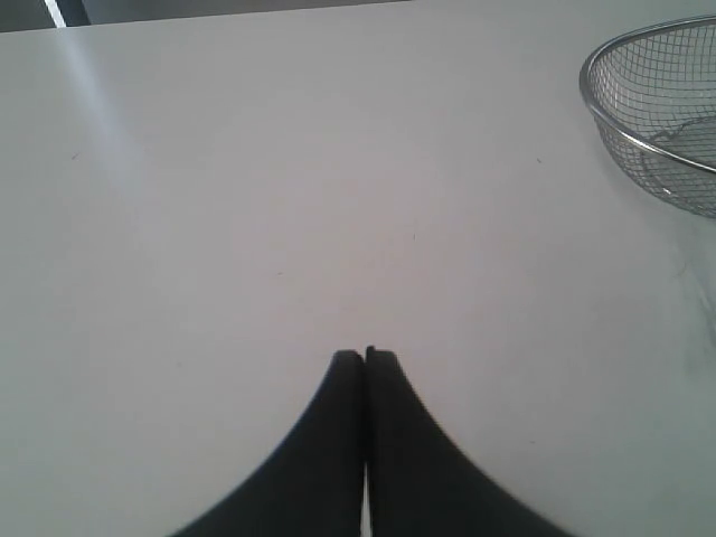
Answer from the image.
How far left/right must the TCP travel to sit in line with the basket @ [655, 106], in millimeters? Right 231 millimeters.
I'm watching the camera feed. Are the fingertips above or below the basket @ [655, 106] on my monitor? Below.
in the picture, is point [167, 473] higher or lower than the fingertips Lower.
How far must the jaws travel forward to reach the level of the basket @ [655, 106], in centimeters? 34.2 centimeters.
